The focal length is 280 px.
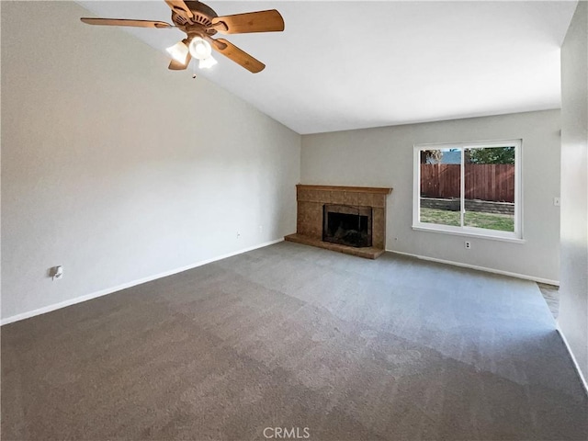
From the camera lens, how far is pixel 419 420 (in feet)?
5.20

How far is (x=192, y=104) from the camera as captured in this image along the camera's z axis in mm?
4113

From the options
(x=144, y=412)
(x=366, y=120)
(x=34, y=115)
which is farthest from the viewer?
(x=366, y=120)

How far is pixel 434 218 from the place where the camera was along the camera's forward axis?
15.7 ft

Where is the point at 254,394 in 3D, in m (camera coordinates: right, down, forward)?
(-0.25, 1.12, 1.78)

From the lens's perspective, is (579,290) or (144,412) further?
(579,290)

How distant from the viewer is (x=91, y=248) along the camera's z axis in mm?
3215

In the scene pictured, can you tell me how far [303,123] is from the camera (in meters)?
5.57

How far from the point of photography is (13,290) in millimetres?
2707

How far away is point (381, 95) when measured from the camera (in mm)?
3803

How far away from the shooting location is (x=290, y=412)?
1.64 metres

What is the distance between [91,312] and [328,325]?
2.44 metres

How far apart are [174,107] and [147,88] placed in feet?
1.27

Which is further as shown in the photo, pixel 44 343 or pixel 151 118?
pixel 151 118

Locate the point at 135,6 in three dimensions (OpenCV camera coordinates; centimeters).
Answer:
(-168, -226, 294)

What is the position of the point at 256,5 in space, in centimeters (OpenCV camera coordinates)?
(-35, -202, 259)

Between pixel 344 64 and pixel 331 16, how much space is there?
75 centimetres

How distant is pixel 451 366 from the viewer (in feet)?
6.77

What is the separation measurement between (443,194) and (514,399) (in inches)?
137

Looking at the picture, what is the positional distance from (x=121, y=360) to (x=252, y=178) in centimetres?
365

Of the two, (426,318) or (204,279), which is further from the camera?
(204,279)

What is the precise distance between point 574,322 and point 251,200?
14.6 feet

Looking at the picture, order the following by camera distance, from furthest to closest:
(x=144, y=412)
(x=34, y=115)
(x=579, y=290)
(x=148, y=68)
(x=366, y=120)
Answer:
(x=366, y=120)
(x=148, y=68)
(x=34, y=115)
(x=579, y=290)
(x=144, y=412)
